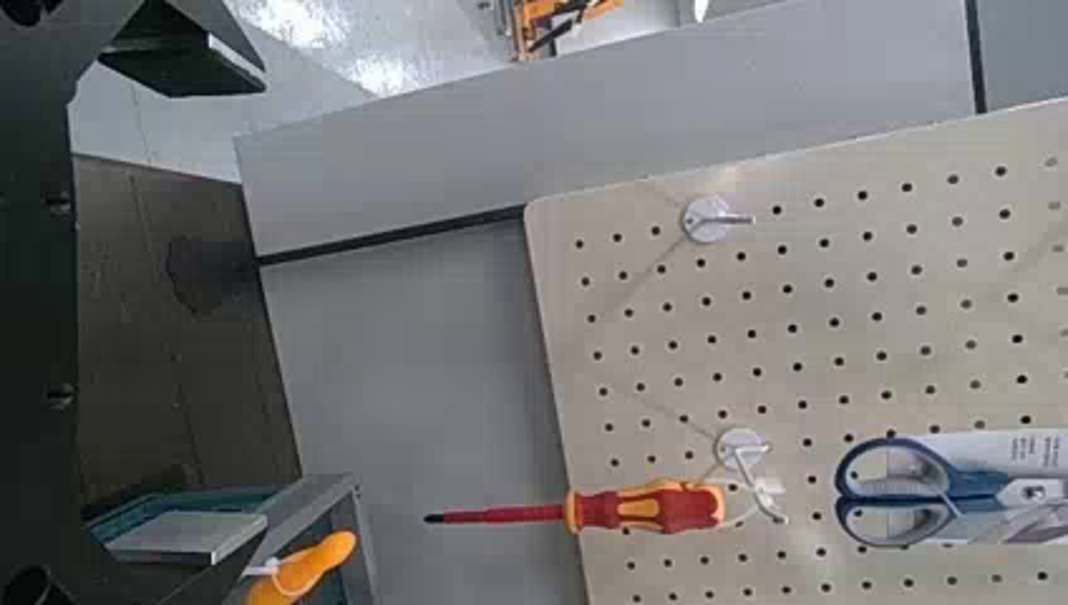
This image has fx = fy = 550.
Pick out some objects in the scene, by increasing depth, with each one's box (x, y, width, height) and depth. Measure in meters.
1. blue-handled scissors: [834, 439, 229, 108], 0.311 m
2. red and yellow screwdriver: [426, 479, 299, 55], 0.338 m
3. beige pegboard: [526, 103, 542, 502], 0.393 m
4. white hook: [683, 194, 73, 51], 0.397 m
5. white hook: [715, 429, 73, 95], 0.412 m

